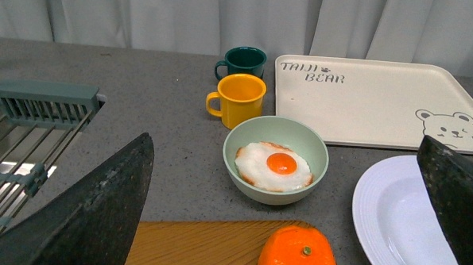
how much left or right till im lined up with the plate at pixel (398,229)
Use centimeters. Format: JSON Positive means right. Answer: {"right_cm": 16.5}
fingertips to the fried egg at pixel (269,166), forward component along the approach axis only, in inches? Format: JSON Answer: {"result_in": 9.3}
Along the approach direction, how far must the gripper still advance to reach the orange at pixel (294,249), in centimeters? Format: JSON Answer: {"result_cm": 9.6}
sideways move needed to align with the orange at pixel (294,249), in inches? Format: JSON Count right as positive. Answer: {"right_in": 1.1}
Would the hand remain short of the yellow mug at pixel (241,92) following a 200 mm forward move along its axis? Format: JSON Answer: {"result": true}
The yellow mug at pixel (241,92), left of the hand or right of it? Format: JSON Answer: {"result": "left"}
